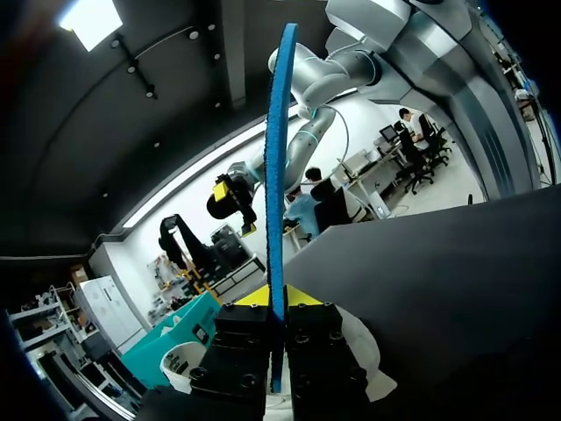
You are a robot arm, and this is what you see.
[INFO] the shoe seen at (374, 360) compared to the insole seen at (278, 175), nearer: the insole
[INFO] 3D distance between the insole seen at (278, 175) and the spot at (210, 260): 2694 mm
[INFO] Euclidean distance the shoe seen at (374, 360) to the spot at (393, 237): 361 mm
